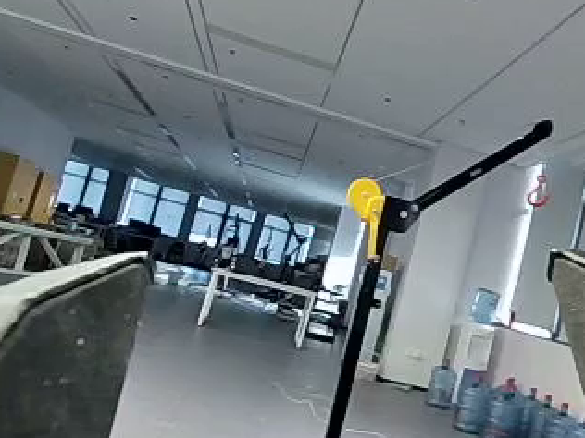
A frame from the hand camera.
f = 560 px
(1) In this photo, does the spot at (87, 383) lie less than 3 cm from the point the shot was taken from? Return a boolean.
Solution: false
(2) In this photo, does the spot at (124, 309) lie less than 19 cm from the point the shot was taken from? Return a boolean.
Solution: true
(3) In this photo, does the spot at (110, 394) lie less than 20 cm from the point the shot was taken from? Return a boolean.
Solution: true
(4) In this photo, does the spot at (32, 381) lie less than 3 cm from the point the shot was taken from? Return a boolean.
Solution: false
